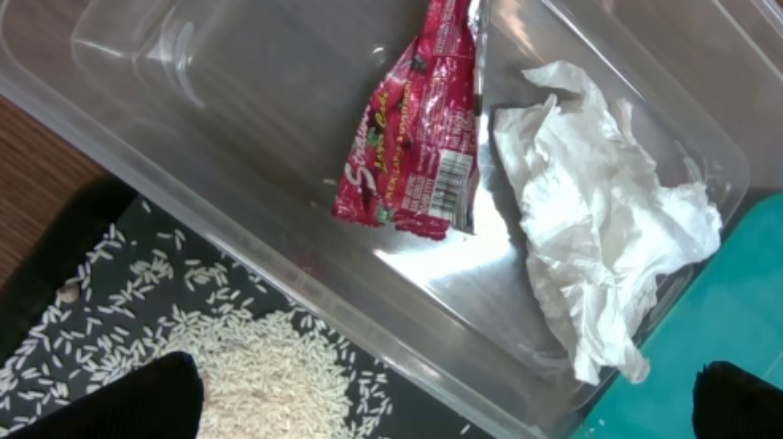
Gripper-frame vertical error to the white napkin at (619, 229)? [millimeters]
Down by 54 millimeters.
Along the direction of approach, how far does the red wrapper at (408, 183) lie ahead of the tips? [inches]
6.3 inches.
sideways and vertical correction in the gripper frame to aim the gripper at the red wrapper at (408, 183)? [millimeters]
Left by 22 millimeters, down by 32 millimeters.
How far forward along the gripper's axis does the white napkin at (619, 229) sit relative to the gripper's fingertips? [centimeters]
15.2 centimeters.
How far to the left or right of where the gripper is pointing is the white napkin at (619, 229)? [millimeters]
Right by 82 millimeters.
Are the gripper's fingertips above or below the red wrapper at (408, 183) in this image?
Below.
